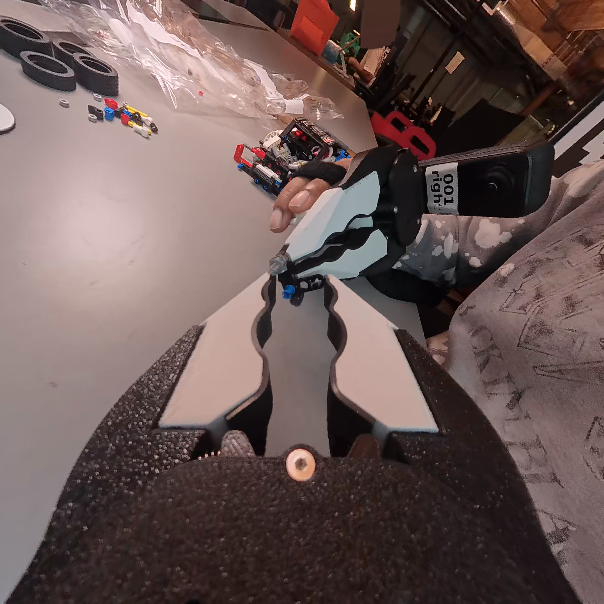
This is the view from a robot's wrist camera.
* **depth at pixel (179, 424) (centimetres):** 6
* **distance camera to pixel (556, 29) (centimetres):** 421
* **pixel (439, 420) observed depth (centimetres):** 6
* **larger camera distance pixel (190, 78) or pixel (569, 11):** pixel (569, 11)
* **pixel (568, 253) distance from lens (centimetres):** 25
